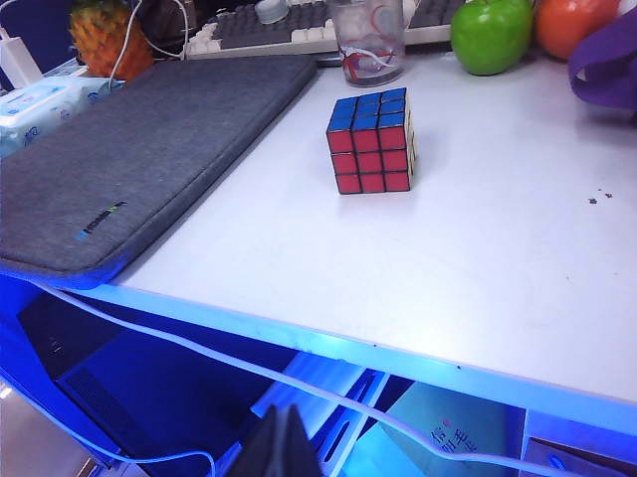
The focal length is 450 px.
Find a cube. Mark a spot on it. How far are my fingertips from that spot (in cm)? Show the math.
Where the fingertips would meet: at (281, 413), depth ≈ 9.6 cm
Cube: at (370, 129), depth ≈ 32.2 cm
Ahead = object depth − fingertip depth = 32.2 − 9.6 = 22.6 cm
Right of the fingertips ≈ 4.2 cm
Down from the fingertips ≈ -11.4 cm
Distance = √(ahead² + right² + down²) = √(22.6² + 4.2² + (-11.4)²) = 25.7 cm
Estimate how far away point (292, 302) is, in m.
0.284
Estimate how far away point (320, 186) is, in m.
0.383
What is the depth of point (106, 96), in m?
0.638
